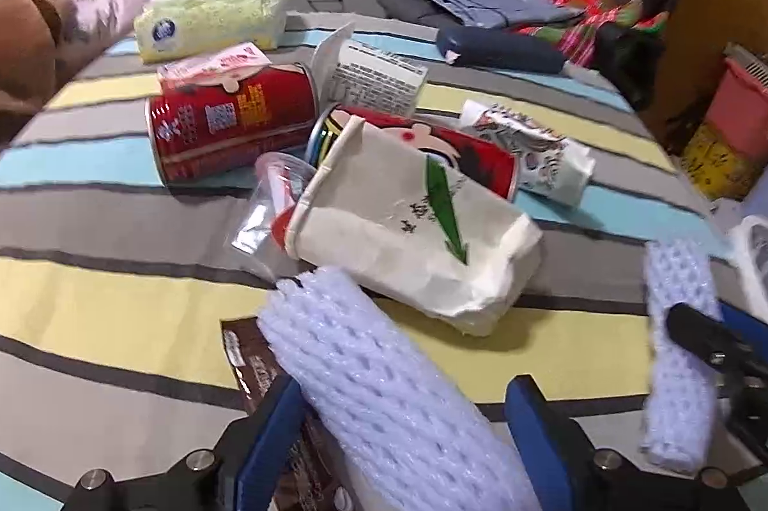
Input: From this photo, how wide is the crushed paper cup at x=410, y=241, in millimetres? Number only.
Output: 48
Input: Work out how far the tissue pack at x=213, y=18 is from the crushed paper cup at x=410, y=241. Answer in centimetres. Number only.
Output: 28.4
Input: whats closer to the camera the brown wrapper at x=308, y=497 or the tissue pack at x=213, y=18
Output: brown wrapper
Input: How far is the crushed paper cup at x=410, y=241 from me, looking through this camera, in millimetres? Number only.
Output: 131
